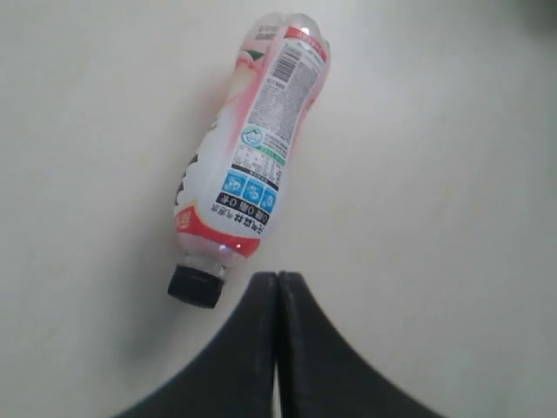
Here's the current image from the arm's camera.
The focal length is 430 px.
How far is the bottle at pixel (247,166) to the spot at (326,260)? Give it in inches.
~4.5 in
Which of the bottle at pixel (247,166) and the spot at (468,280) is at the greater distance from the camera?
Farther: the spot at (468,280)
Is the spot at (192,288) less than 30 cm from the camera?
yes
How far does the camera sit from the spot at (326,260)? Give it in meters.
About 0.325 m from the camera.
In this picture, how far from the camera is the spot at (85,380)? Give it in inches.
About 10.0 in from the camera.
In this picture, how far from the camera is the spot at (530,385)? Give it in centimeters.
It's roughly 36.3 cm from the lens.
